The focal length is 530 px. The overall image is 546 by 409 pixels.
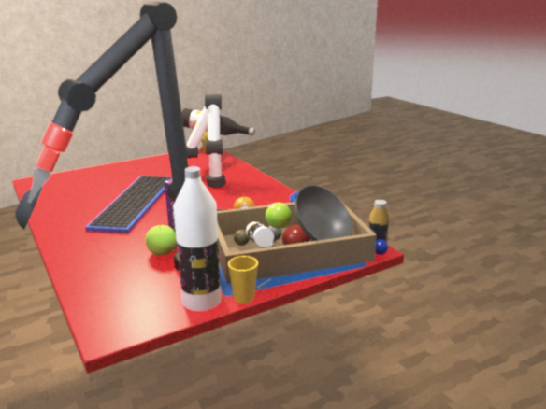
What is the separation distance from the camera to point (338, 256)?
1311 mm

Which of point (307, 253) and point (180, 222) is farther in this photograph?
point (307, 253)

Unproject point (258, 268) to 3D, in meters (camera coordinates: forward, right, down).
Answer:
(1.262, -0.034, 0.152)

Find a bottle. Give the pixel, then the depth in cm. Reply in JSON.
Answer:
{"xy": [197, 244], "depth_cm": 109.1}

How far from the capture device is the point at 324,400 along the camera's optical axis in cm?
208.1

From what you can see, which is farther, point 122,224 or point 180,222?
point 122,224

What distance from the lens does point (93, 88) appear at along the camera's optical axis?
1035 millimetres

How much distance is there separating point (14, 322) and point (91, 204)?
4.026 ft

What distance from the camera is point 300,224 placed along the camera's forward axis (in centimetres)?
131.8

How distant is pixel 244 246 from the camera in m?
1.43

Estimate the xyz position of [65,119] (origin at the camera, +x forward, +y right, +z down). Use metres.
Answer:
(1.021, -0.400, -0.163)

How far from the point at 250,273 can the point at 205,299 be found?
112mm

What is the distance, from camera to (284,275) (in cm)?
128.6

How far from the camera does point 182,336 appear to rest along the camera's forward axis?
110.3 cm

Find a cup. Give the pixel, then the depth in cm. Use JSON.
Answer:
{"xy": [243, 277], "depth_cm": 114.6}

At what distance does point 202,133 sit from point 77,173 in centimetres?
52.0

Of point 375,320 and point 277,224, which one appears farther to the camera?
point 375,320

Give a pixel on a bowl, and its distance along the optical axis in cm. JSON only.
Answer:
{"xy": [322, 214], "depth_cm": 143.4}

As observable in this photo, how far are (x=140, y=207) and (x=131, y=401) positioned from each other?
896 mm

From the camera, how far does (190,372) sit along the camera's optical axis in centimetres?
223.6
